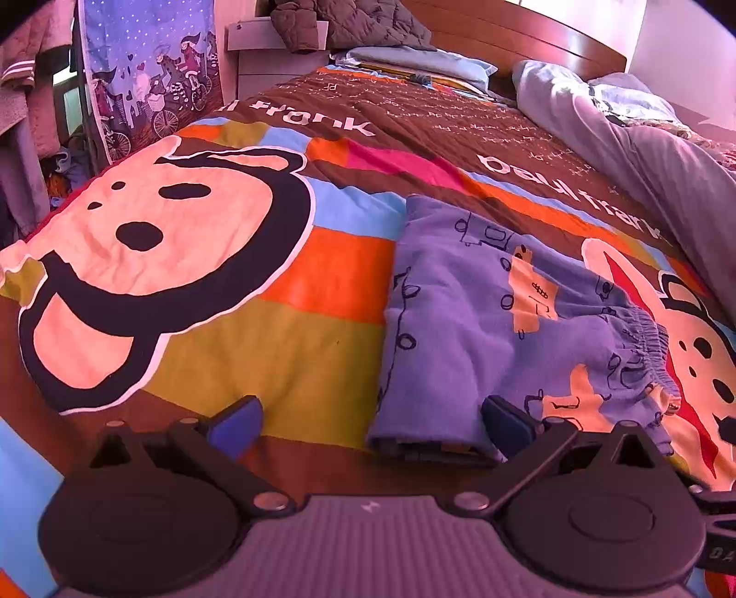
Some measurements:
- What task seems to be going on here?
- Folding clothes
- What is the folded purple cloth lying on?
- The folded purple cloth is on the colourful bedspread.
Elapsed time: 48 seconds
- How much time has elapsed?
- The elapsed time is 48 seconds.
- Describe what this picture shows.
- A gripper is over a bed with a colourful cartoon monkey bedspread, where a folded purple printed garment is lying.
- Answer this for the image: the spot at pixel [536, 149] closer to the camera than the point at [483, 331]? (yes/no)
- no
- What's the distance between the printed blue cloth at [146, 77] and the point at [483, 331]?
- about 1017 mm
